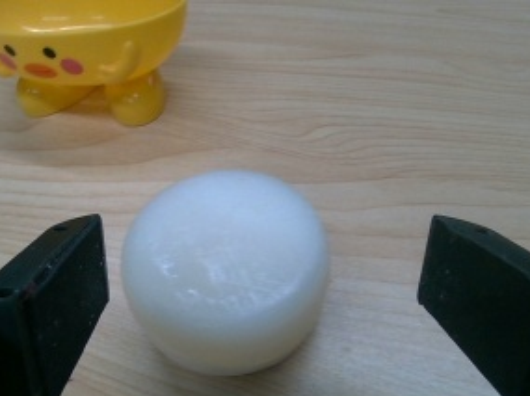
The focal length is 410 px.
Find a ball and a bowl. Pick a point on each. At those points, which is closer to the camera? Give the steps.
Ball: at (225, 270), depth ~ 11.7 cm
Bowl: at (69, 47), depth ~ 17.6 cm
Depths: 11.7 < 17.6
Answer: ball
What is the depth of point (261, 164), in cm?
19.3
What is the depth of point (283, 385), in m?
0.131
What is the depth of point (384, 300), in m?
0.146
